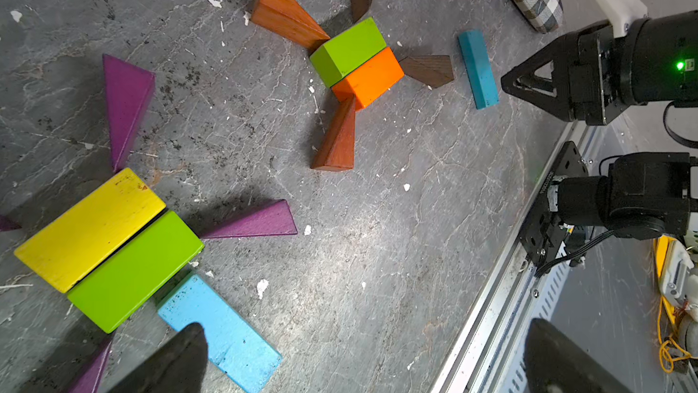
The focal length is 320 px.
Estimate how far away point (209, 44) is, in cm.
23.8
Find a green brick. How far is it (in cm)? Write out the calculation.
Location: (110, 295)
Endpoints: (118, 250), (154, 292)
Size in the image = √((154 - 118)² + (292 - 250)²) = 55 px
Physical size ≈ 2.9 cm
Distance = focal length × physical size / size in the image = 320 × 2.9 / 55 = 16.9 cm
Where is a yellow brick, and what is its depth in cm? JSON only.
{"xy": [81, 239], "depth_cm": 16.6}
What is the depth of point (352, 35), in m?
0.274
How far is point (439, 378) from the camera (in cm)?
32.1
